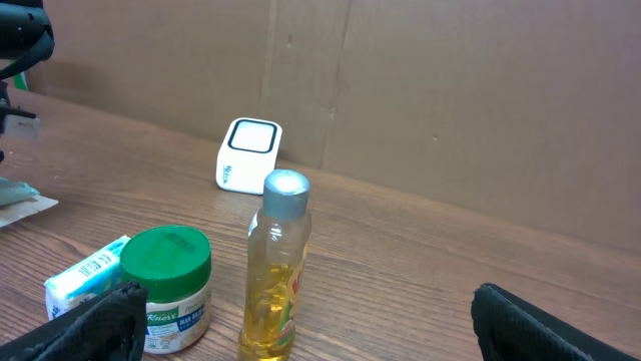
Camera's view: is rightward or leftward the way to push the bottle at x=281, y=224 so it ends up touching the jar at x=165, y=257? leftward
If the aim is to nudge the jar at x=165, y=257 so it ends up further from the bottle at x=281, y=224, should the gripper contact the jar at x=165, y=257 on its right or left side from the camera's perspective? right
